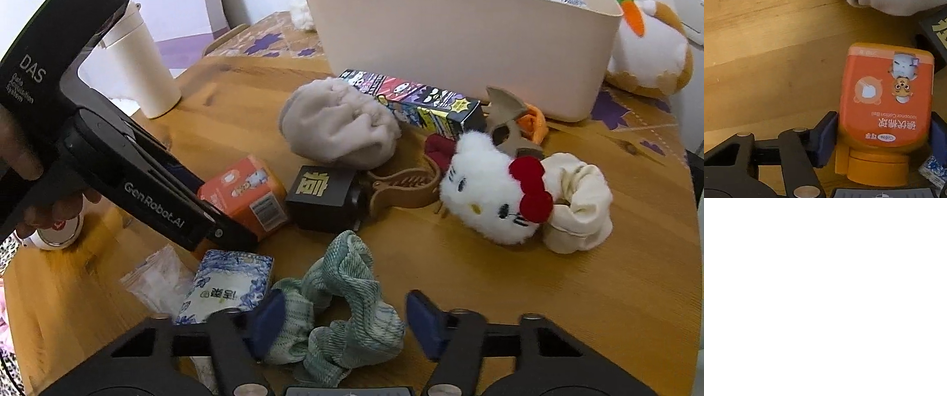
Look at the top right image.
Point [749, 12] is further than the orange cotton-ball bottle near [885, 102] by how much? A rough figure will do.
0.08 meters
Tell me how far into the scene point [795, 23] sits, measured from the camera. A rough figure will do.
0.21 meters
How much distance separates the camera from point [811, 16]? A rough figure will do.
0.20 meters
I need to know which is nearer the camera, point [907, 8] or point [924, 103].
point [924, 103]
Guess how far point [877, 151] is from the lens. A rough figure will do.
0.13 meters
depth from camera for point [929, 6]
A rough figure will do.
0.15 meters
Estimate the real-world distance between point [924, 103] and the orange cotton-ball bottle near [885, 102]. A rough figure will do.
0.02 meters
